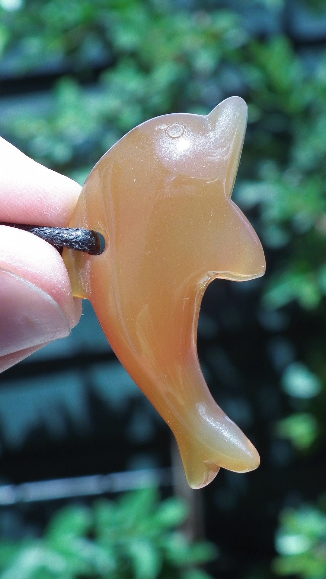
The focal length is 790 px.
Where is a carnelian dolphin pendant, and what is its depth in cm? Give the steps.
Pixel: (171, 267)
Edges: (159, 117), (194, 487)
Span in pixels = √((194 - 159)² + (487 - 117)²) = 372 px
Actual span ≈ 4.2 cm
Depth = focal length × actual span / span in pixels = 790 × 4.2 / 372 = 8.9 cm
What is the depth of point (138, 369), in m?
0.09
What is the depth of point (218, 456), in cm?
8.8
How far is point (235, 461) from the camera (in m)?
0.09
